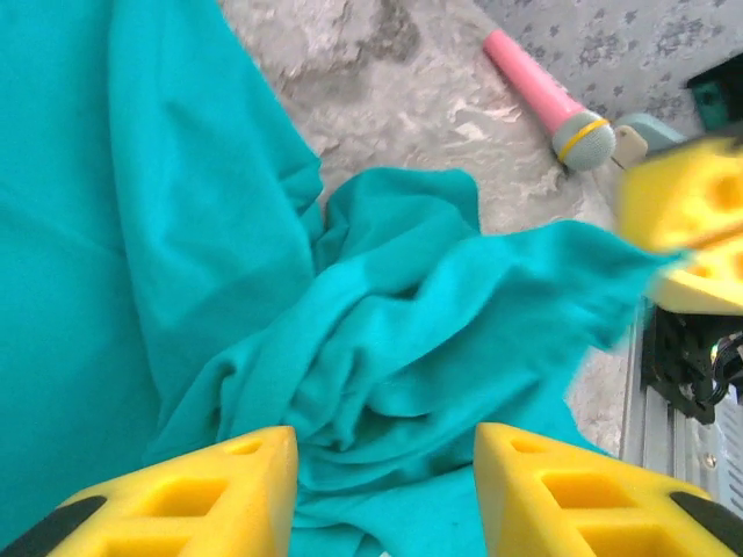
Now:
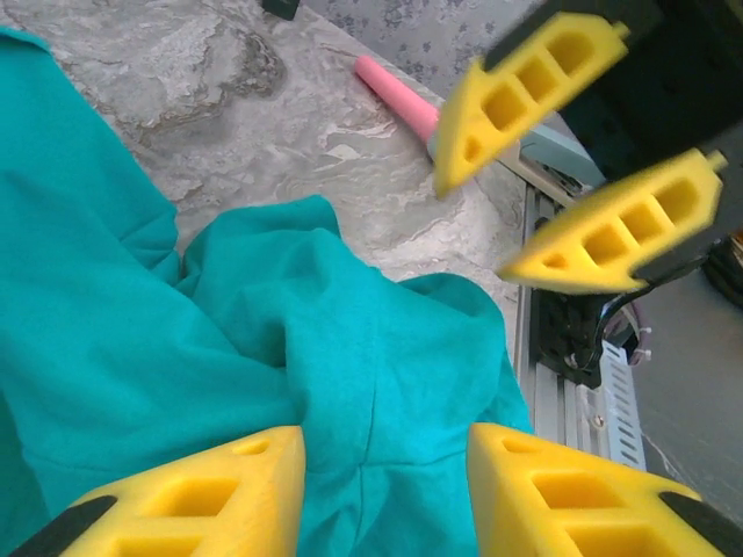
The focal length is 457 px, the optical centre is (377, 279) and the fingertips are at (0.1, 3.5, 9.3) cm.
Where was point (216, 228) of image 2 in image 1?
[363, 183]
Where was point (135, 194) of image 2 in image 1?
[283, 141]
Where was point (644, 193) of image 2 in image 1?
out of view
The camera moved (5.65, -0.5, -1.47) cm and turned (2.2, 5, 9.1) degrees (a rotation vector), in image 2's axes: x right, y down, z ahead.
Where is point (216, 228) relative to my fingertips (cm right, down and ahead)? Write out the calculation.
In image 1: (363, 183)
Lens distortion: small
Without the rotation = (363, 183) rotated by (-2.2, -5, -9.1) degrees = (310, 207)
Parallax in x = 310 - 216 = 94 px
Pixels from centre = 310 - 377 = -67 px
Depth = (focal length * move right - pixels from centre * move ahead) / parallax = (457 * 5.65 - (-67) * (-1.47)) / 94 = (2582.05 - 98.49) / 94 = 2483.56 / 94 = 26.4 cm
Right of the camera = (x - centre x) * depth / focal length = (216 - 377) * 26.4 / 457 = -9.3 cm
Down from the camera = (y - centre y) * depth / focal length = (228 - 279) * 26.4 / 457 = -2.9 cm
Offset = (right, down, depth) - fingertips = (-9.3, -2.9, 26.4) - (0.1, 3.5, 9.3) = (-9.4, -6.4, 17.1) cm
Is that point where the fingertips would close? no
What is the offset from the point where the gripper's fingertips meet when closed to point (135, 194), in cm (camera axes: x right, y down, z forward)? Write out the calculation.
In image 1: (283, 141)
Lens distortion: small
Without the rotation = (283, 141) rotated by (-2.2, -5, -9.1) degrees = (222, 177)
Parallax in x = 222 - 135 = 87 px
Pixels from centre = 222 - 377 = -155 px
Depth = (focal length * move right - pixels from centre * move ahead) / parallax = (457 * 5.65 - (-155) * (-1.47)) / 87 = (2582.05 - 227.85) / 87 = 2354.2 / 87 = 27.1 cm
Right of the camera = (x - centre x) * depth / focal length = (135 - 377) * 27.1 / 457 = -14.4 cm
Down from the camera = (y - centre y) * depth / focal length = (194 - 279) * 27.1 / 457 = -5.0 cm
Offset = (right, down, depth) - fingertips = (-14.4, -5.0, 27.1) - (0.1, 3.5, 9.3) = (-14.5, -8.5, 17.8) cm
Is that point where the fingertips would close? no
